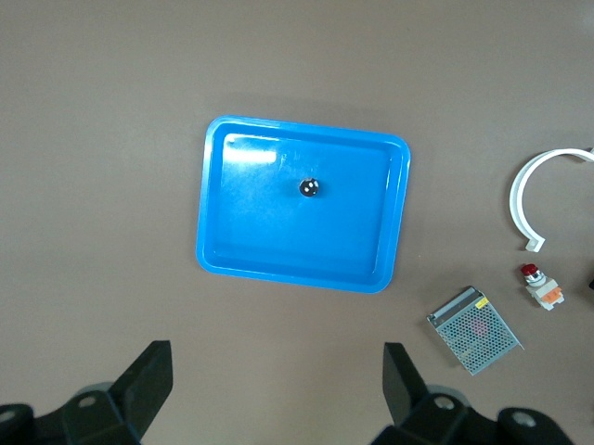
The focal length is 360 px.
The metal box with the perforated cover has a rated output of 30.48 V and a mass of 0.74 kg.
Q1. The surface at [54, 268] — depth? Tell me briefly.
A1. It's 0.648 meters away.

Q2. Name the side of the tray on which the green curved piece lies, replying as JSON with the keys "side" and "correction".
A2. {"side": "right", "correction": "The curved piece is white, not green."}

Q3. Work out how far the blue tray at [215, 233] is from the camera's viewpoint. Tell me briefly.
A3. 0.631 meters from the camera.

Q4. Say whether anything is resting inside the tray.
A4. Yes, there is.

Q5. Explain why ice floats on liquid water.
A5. Ice floats because it is less dense than liquid water.

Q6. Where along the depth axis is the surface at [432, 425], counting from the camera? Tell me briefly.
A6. It's about 0.094 meters away.

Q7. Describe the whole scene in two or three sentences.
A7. A shiny blue tray holding a small black object with white dots lies on a plain greyish-beige surface. To its right are a curved white piece, a small part with a red top, and a metal box with a perforated cover. Two black gripper fingers reach in from the bottom of the view.

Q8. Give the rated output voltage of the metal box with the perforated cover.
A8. 30.48 V

